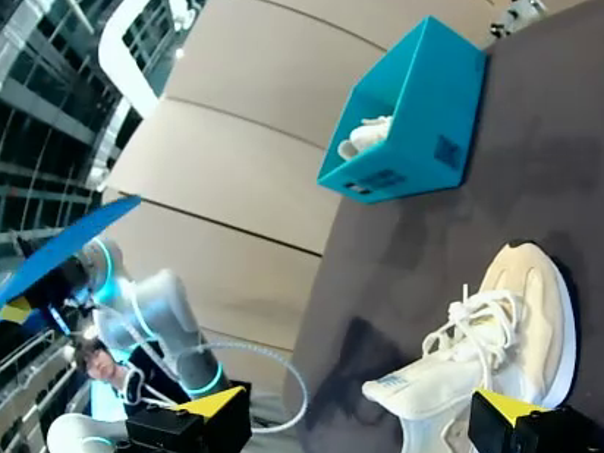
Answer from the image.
Q1. Between pixel (597,301) and pixel (156,144), what's closest to the camera?
A1. Pixel (597,301)

Q2. If I drew a straight line from pixel (447,336) to pixel (286,286), how long would it be?
A2. About 1.60 m

Q3. Give an estimate of the distance between pixel (153,225) and pixel (238,96).
A3. About 0.94 m

Q4. pixel (447,336) further than 0.31 m from cam
Reply YES or NO.
A4. NO

